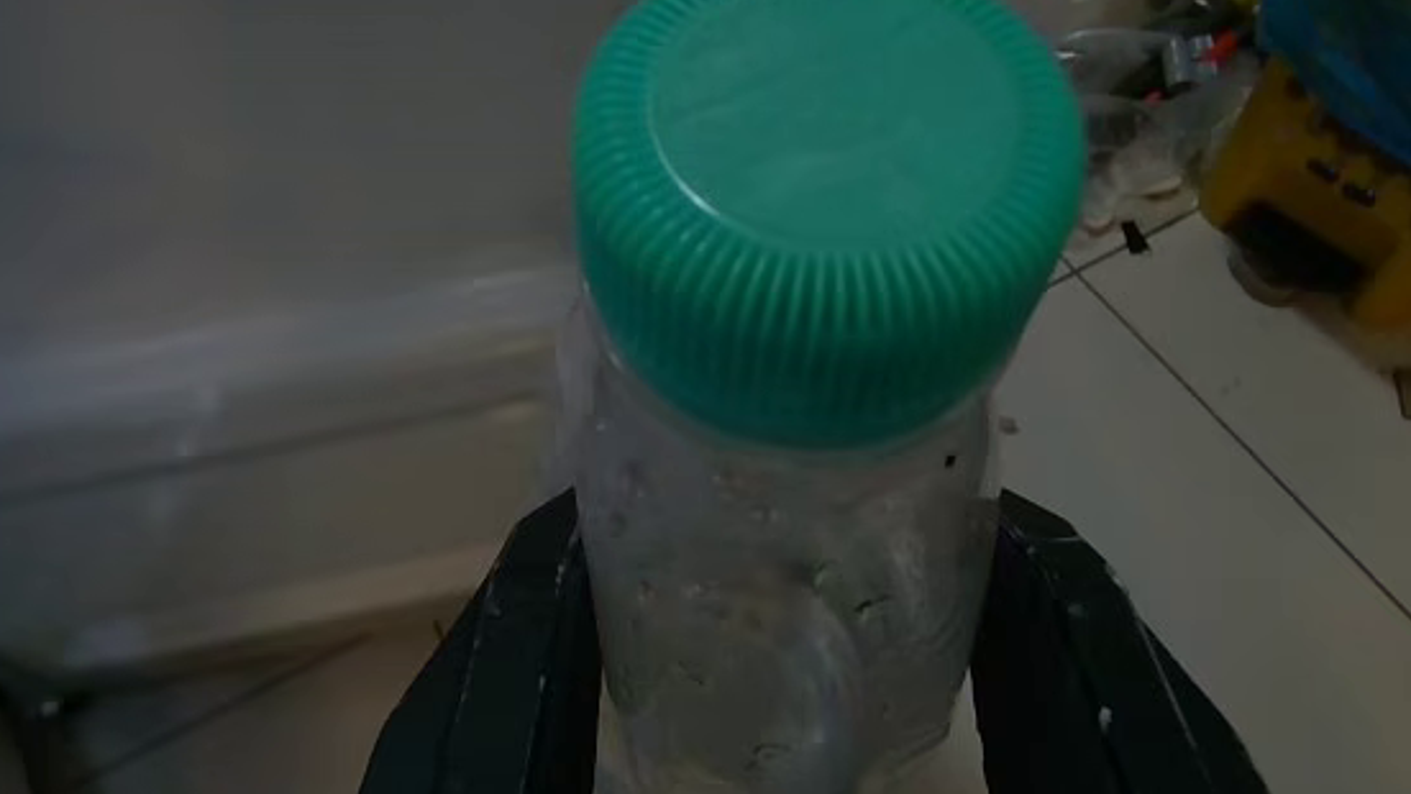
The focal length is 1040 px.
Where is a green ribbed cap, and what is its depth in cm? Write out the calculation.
Pixel: (830, 144)
Opposite edges: (577, 197), (1076, 197)
Span in pixels = 1076 − 577 = 499 px
True span ≈ 3.2 cm
Depth = focal length × true span / span in pixels = 1040 × 3.2 / 499 = 6.7 cm
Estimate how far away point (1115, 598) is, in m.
0.080
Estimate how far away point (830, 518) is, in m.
0.076
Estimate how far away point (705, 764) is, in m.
0.099
